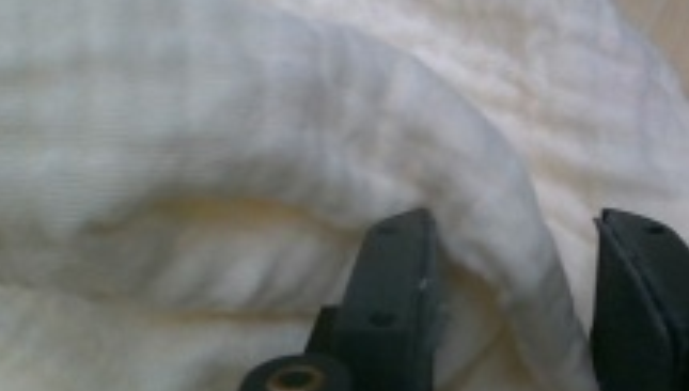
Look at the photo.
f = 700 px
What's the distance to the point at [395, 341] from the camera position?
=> 2.8 inches
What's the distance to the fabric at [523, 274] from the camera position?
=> 3.6 inches
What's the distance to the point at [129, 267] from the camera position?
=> 3.6 inches
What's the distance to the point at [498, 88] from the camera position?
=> 4.7 inches
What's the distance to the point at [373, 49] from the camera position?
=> 3.8 inches
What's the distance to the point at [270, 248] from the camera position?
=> 3.8 inches
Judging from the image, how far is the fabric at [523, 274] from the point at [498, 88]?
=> 1.6 inches
